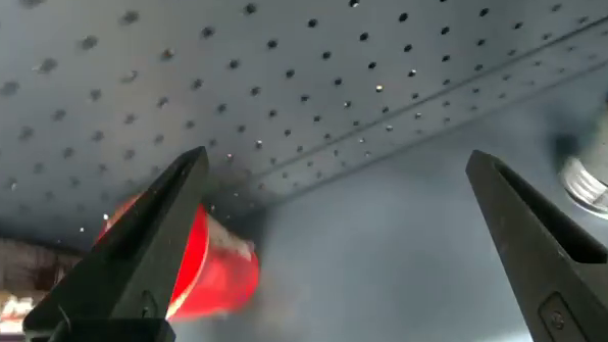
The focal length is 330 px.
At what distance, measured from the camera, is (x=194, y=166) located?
11.5 cm

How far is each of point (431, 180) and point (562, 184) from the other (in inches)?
3.83

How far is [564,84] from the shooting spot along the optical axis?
0.287 m

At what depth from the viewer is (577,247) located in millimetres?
81

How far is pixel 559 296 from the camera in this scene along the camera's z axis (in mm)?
76

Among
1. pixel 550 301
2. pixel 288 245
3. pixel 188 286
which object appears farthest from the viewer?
pixel 288 245

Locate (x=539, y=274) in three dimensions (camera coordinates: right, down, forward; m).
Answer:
(0.059, 0.026, 0.082)

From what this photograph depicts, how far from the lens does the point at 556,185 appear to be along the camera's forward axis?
0.851 feet

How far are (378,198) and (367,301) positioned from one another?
0.293 feet

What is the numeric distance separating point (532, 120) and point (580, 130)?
0.035m

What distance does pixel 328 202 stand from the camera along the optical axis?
315 mm

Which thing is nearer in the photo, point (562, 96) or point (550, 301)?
point (550, 301)

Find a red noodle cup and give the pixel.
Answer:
[214, 272]

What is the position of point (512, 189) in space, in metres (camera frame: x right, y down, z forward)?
(0.061, 0.005, 0.096)

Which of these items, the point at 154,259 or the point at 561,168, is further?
the point at 561,168

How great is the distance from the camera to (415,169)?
0.305m

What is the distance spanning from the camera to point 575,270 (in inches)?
2.83

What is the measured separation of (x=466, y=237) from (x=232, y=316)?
8.31 inches
